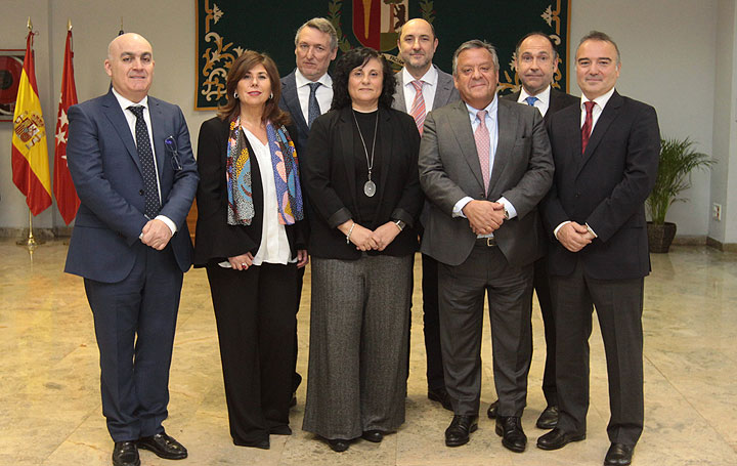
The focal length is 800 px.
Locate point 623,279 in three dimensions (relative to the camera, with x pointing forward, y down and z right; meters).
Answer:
(3.21, 0.18, 1.02)

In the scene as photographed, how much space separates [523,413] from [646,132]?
1484mm

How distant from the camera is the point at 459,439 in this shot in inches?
135

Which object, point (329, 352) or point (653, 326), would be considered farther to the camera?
point (653, 326)

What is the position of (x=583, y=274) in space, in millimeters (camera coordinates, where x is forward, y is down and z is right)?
(3297, 173, 888)

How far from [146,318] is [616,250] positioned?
1.92 meters

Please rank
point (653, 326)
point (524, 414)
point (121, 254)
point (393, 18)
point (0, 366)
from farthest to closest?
point (393, 18), point (653, 326), point (0, 366), point (524, 414), point (121, 254)

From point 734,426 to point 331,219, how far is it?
81.8 inches

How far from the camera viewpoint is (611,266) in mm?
3201

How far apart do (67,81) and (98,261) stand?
21.8ft

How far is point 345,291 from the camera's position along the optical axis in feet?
11.2

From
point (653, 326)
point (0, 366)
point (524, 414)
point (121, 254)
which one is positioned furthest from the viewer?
point (653, 326)

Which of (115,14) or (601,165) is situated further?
(115,14)

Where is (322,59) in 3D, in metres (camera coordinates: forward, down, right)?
(3.89, -0.84, -0.22)

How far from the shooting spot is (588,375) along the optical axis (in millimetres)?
3461

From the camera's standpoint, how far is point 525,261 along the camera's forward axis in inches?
133

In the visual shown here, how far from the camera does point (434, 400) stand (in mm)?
4023

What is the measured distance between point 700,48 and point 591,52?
21.8 ft

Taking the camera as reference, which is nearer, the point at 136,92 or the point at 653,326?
the point at 136,92

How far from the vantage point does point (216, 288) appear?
3408 millimetres

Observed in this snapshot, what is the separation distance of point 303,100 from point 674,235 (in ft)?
19.9

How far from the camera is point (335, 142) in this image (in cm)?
338

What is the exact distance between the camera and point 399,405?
11.7 feet
